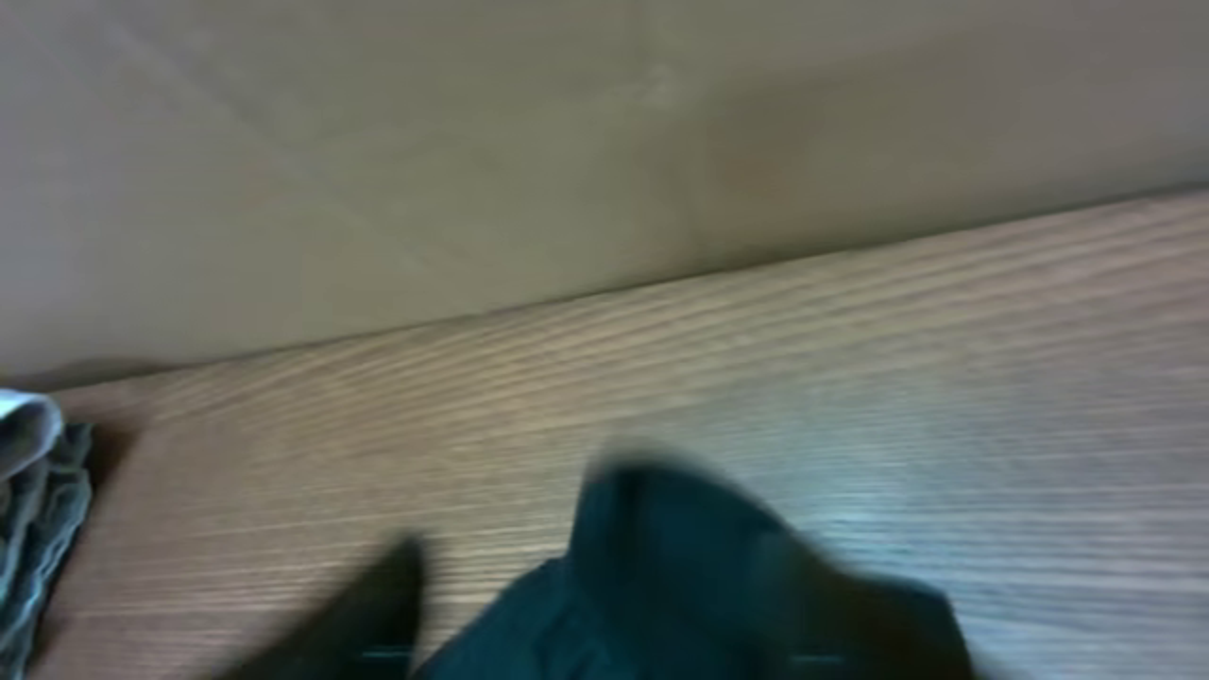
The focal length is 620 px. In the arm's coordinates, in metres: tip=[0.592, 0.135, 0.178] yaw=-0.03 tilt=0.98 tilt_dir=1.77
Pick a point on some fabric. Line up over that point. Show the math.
Fabric: at (44, 444)
Going straight down, the gripper lands at: (737, 634)
Offset right in the image ≈ -0.403 m
Offset up in the image ≈ 0.107 m
Image right, in the arm's axes = (cos(yaw), sin(yaw)) = (cos(-0.03), sin(-0.03)) = (1.000, -0.030)
Image up, in the arm's axes = (-sin(yaw), cos(yaw)) = (0.030, 1.000)
Move = offset right * image right + offset up * image up = -0.403 * (1.000, -0.030) + 0.107 * (0.030, 1.000) = (-0.400, 0.119) m
Goal = tip + move = (0.592, 0.135) + (-0.400, 0.119) = (0.192, 0.254) m
Distance to move = sqrt((-0.400)^2 + 0.119^2) = 0.417 m
Lined up before the move (within 0.02 m)? 0.417 >= 0.02, so no
